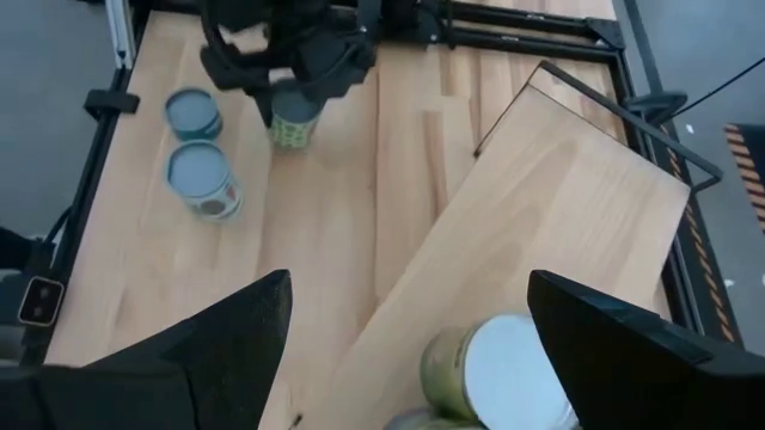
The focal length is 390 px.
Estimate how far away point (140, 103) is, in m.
0.50
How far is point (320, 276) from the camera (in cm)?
45.5
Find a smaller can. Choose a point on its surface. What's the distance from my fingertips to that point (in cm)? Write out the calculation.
Where the fingertips would meet: at (418, 284), depth: about 10.9 cm
Smaller can: at (193, 115), depth: about 47.5 cm
Forward = object depth - fingertip depth = 47.5 - 10.9 = 36.6 cm
Right of the fingertips: about -24.0 cm
Down from the fingertips: about -14.5 cm
Straight-line distance = sqrt(forward^2 + right^2 + down^2) = sqrt(36.6^2 + (-24.0)^2 + (-14.5)^2) = 46.1 cm
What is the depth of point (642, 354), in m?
0.07
